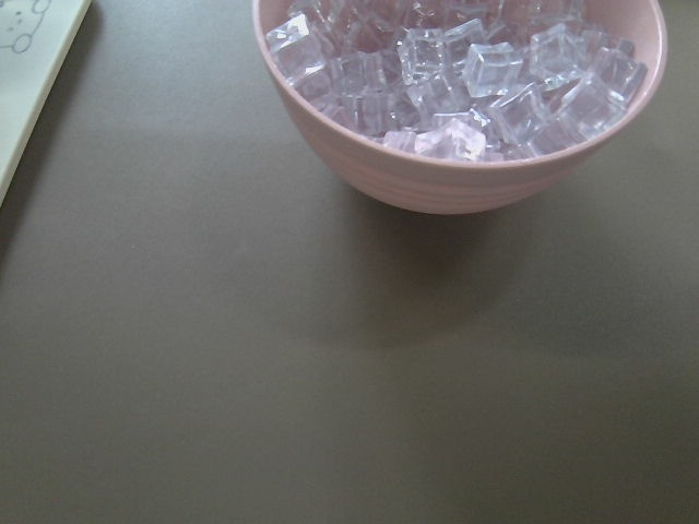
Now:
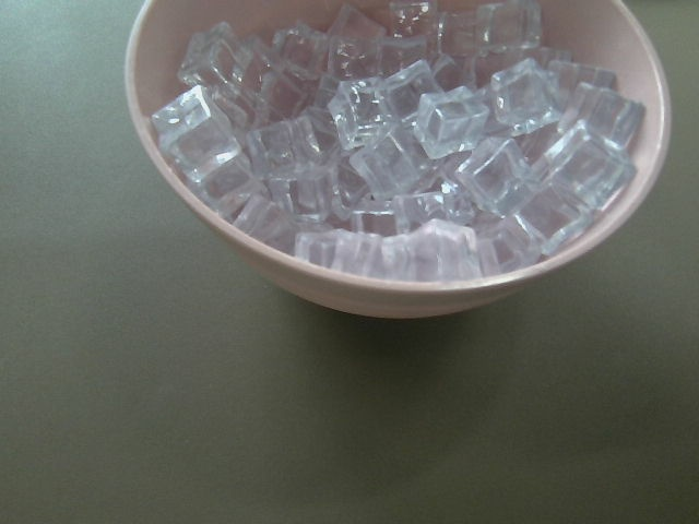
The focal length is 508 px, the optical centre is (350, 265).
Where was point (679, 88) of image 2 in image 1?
out of view
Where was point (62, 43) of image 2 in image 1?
out of view
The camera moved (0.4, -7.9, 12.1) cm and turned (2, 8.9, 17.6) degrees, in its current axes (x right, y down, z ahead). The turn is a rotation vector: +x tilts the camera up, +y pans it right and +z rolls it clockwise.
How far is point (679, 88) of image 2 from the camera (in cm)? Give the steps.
Same point in image 1: out of view, so can't triangulate
Depth by eye: about 31.6 cm
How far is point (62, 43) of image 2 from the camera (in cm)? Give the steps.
Same point in image 1: out of view, so can't triangulate
Depth by eye: about 33.6 cm
